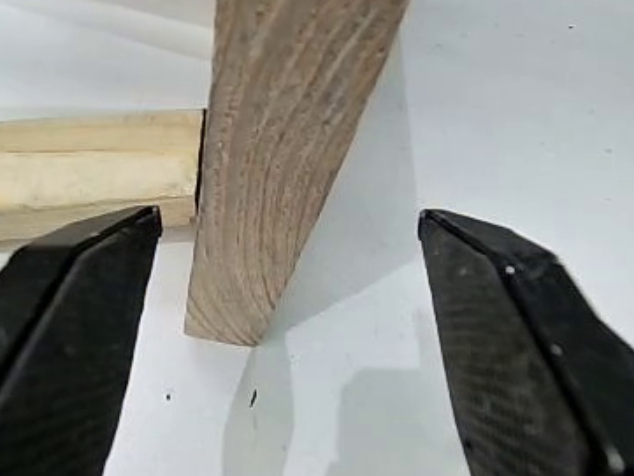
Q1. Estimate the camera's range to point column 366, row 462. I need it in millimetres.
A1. about 156 mm

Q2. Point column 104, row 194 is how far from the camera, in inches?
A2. about 6.4 in

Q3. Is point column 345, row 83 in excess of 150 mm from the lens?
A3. no

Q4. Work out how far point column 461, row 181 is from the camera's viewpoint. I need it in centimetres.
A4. about 21.0 cm

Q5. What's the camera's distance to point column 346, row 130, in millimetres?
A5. about 83 mm

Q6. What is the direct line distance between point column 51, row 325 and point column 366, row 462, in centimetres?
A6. about 11.6 cm

